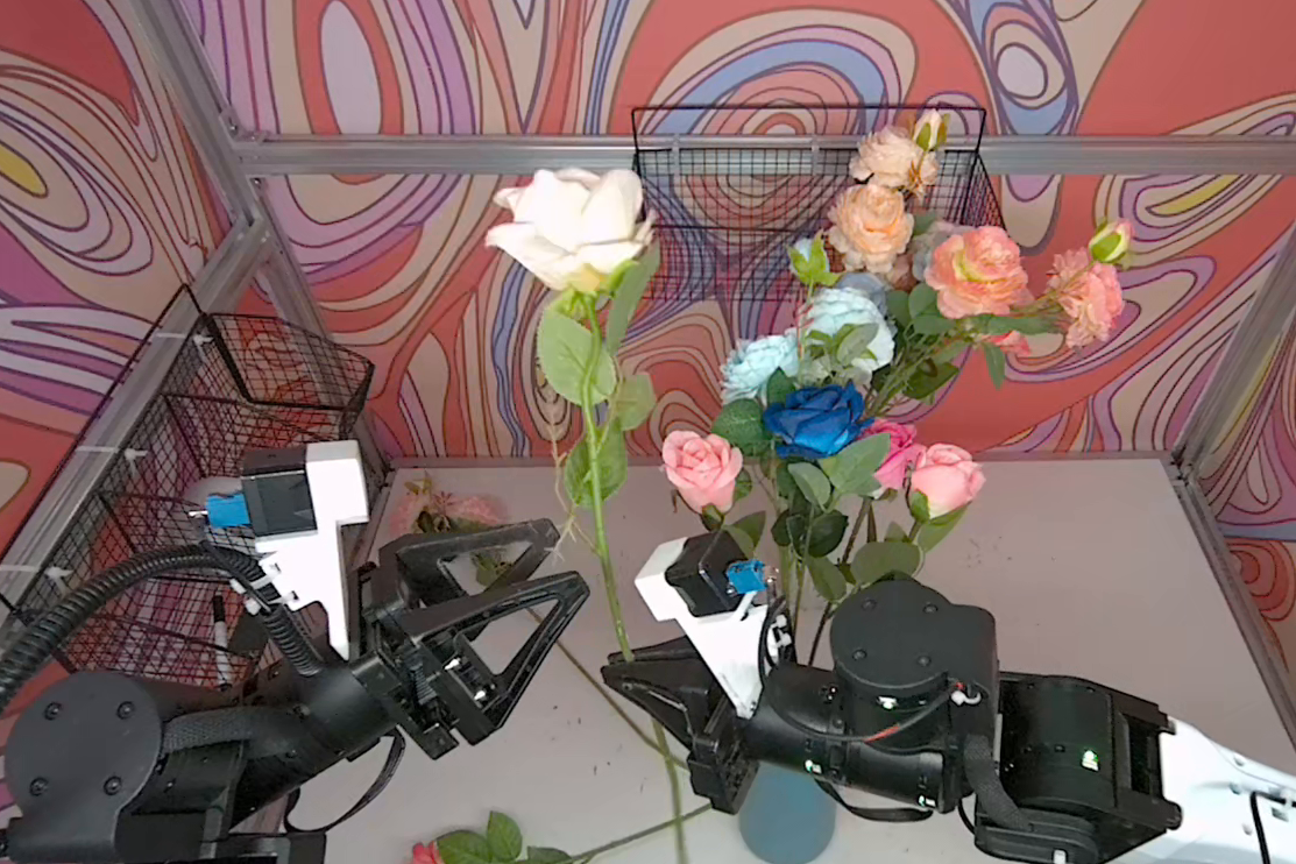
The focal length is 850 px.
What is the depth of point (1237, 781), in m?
0.401
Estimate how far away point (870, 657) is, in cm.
36.1
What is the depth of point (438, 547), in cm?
44.2
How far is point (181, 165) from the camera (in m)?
0.857
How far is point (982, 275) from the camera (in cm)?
67.9
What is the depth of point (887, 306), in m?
0.745
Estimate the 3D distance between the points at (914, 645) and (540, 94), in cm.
80.4
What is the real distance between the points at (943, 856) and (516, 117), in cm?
90.2
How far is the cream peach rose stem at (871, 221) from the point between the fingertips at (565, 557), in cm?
44.9
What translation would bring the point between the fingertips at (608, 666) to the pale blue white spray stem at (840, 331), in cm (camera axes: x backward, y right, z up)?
-13.0, 15.1, 23.1
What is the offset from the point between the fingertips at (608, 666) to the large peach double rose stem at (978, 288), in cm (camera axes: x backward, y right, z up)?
-16.4, 26.4, 27.4
